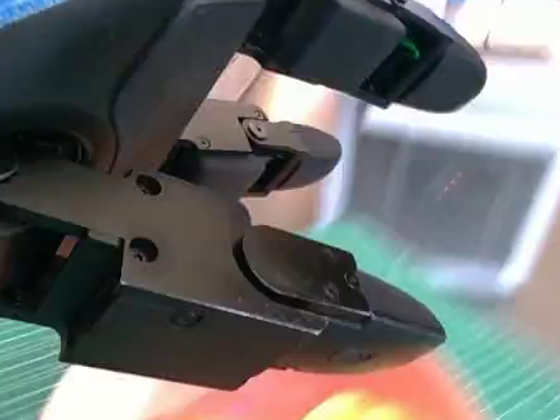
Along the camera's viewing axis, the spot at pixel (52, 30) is 5.2 centimetres out.
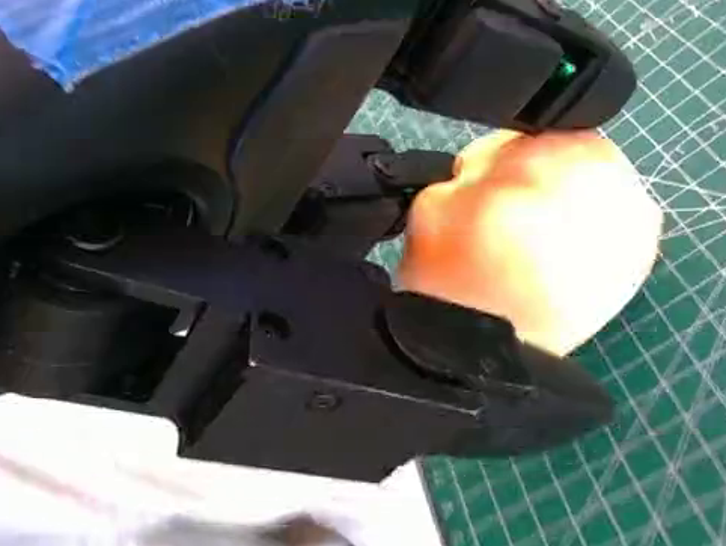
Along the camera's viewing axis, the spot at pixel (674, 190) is 17.3 centimetres out.
